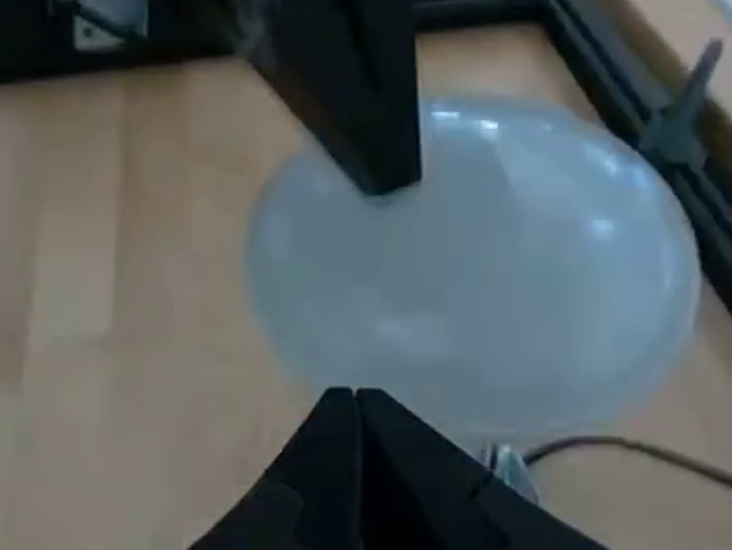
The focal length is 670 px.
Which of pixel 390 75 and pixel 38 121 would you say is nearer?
pixel 390 75

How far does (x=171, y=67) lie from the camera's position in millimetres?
471

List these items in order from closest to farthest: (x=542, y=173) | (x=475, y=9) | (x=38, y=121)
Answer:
(x=542, y=173), (x=38, y=121), (x=475, y=9)

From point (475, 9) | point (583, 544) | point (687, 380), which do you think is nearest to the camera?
point (583, 544)

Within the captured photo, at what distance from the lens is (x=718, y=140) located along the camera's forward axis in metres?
0.447

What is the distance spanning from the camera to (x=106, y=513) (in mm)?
264

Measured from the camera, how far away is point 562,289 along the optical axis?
139mm

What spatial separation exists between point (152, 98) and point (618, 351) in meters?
0.391

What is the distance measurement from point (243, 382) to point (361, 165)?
7.59 inches

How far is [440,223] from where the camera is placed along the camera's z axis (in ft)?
0.476

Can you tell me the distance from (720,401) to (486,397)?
226mm

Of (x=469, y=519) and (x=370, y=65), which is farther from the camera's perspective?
(x=370, y=65)

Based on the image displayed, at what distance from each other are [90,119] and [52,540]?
0.920ft

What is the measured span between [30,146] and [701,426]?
402mm

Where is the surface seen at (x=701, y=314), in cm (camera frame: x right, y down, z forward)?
(16.0, 1.9, 34.5)

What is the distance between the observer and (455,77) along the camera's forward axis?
1.531 feet

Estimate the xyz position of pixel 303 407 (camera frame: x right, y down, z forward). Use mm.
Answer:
(-28, 59, 300)

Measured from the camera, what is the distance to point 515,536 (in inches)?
2.47

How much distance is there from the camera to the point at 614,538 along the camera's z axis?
27.0 centimetres

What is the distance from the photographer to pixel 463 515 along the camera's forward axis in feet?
0.218

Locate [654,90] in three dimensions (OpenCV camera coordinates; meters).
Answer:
(0.176, -0.113, 0.442)

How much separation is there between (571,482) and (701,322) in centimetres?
11.3

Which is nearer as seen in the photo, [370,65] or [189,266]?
[370,65]
